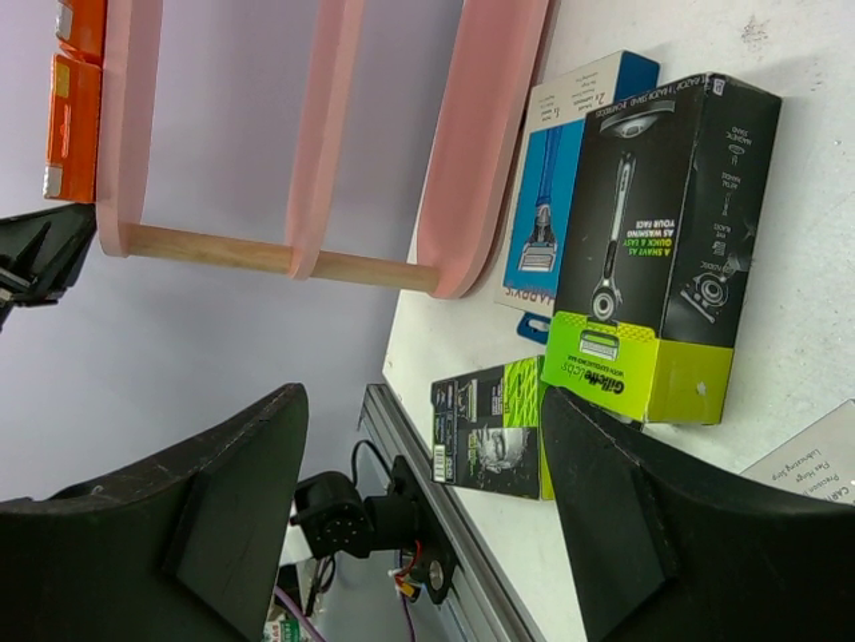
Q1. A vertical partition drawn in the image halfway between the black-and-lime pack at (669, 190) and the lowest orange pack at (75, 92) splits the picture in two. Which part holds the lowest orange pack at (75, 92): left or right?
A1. left

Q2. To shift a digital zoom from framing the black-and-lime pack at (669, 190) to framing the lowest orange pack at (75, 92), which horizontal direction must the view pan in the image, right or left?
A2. left

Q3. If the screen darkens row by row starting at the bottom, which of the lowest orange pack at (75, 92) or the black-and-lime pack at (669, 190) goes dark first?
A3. the black-and-lime pack

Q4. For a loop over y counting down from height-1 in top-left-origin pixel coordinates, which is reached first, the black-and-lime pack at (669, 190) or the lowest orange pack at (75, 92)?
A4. the black-and-lime pack

